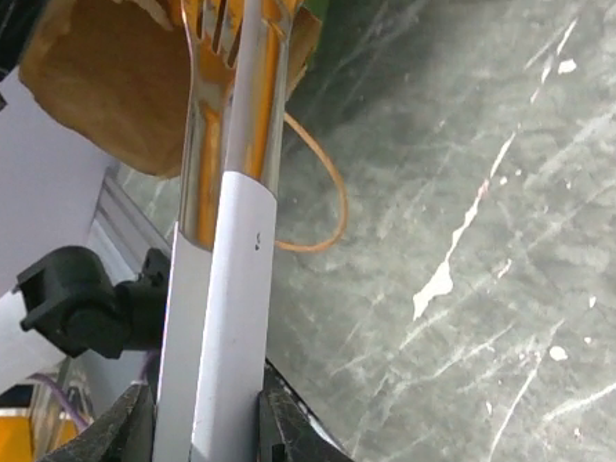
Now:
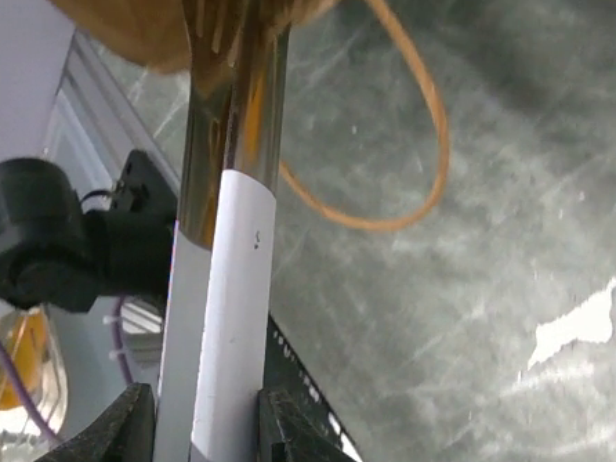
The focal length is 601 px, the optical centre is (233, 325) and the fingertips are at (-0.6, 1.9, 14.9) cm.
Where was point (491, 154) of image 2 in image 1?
[374, 195]
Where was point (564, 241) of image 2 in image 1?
[419, 237]
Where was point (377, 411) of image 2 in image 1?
[329, 388]
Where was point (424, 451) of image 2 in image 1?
[361, 405]
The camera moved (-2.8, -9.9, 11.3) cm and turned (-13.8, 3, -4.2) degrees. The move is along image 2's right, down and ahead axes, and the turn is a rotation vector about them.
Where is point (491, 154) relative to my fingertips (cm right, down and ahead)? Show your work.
Match in image 1: (374, 195)
Lens distortion: small
Without the rotation = (374, 195) rotated by (13.8, -3, 4.2) degrees = (367, 45)
Parallax in x = 367 - 491 = -124 px
Pixels from centre = 367 - 233 = 134 px
Depth = (focal length * move right - pixels from centre * move ahead) / parallax = (601 * (-2.8) - 134 * 11.3) / (-124) = (-1682.8 - 1514.2) / (-124) = -3197 / (-124) = 25.8 cm
Right of the camera = (x - centre x) * depth / focal length = (491 - 233) * 25.8 / 601 = 11.1 cm
Down from the camera = (y - centre y) * depth / focal length = (154 - 325) * 25.8 / 601 = -7.3 cm
Offset = (right, down, depth) - fingertips = (11.1, -7.3, 25.8) - (-0.6, 1.9, 14.9) = (11.7, -9.2, 10.9) cm
Is that point where the fingertips would close? no
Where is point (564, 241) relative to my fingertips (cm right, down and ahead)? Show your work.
Match in image 1: (419, 237)
Lens distortion: small
Without the rotation = (419, 237) rotated by (13.8, -3, 4.2) degrees = (407, 97)
Parallax in x = 407 - 564 = -157 px
Pixels from centre = 407 - 233 = 174 px
Depth = (focal length * move right - pixels from centre * move ahead) / parallax = (601 * (-2.8) - 174 * 11.3) / (-157) = (-1682.8 - 1966.2) / (-157) = -3649 / (-157) = 23.2 cm
Right of the camera = (x - centre x) * depth / focal length = (564 - 233) * 23.2 / 601 = 12.8 cm
Down from the camera = (y - centre y) * depth / focal length = (241 - 325) * 23.2 / 601 = -3.2 cm
Offset = (right, down, depth) - fingertips = (12.8, -3.2, 23.2) - (-0.6, 1.9, 14.9) = (13.4, -5.1, 8.3) cm
Is that point where the fingertips would close? no
